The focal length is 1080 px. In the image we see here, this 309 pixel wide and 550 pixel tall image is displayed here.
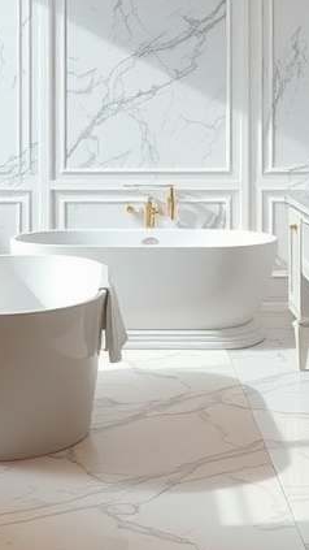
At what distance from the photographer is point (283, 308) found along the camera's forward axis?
5496 mm

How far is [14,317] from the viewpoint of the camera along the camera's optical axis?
10.7 feet

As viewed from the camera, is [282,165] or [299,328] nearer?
[299,328]

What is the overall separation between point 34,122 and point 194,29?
93cm

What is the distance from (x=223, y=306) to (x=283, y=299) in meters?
0.79

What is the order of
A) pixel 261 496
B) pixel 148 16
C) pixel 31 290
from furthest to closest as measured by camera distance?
pixel 148 16 > pixel 31 290 > pixel 261 496

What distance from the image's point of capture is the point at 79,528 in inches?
115

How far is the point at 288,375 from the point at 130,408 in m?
0.79

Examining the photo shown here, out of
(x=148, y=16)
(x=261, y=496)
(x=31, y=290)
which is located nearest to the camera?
(x=261, y=496)

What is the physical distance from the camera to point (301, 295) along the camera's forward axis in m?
4.42

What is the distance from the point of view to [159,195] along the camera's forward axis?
543 centimetres

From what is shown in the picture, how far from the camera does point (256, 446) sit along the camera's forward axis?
11.7 feet

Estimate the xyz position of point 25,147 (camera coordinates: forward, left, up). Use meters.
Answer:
(5.39, 0.65, 0.64)

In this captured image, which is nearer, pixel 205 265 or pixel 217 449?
pixel 217 449

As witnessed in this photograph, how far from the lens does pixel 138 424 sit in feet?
12.4

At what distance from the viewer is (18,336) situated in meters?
3.28

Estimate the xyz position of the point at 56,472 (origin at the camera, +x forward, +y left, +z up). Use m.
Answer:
(3.33, 0.29, -0.58)

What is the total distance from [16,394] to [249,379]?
4.30 feet

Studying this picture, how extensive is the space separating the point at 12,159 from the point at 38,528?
2793mm

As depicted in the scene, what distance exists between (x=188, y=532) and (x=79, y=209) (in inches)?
109

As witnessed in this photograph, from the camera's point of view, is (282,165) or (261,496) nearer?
(261,496)

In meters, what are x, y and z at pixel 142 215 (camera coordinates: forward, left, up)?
(5.44, 0.06, 0.30)

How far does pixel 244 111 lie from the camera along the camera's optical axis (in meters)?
5.37
